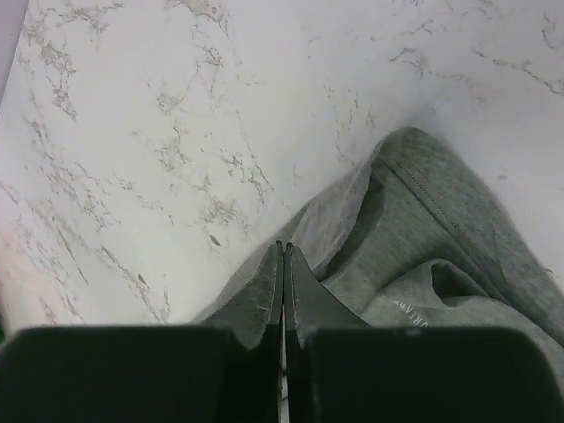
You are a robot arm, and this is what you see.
how about the grey shirt at pixel <442, 229>, is it farther than 10 centimetres from the camera
Return a boolean. Answer: true
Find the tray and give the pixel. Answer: no tray in this image
